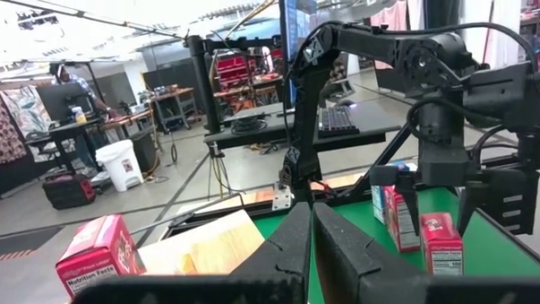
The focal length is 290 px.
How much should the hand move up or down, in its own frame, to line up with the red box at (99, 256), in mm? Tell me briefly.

Estimate: 99 millimetres down.

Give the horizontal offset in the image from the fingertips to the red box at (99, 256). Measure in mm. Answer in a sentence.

It's 164 millimetres to the left.

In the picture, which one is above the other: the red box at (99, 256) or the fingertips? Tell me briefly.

The fingertips appear above the red box at (99, 256) in the picture.

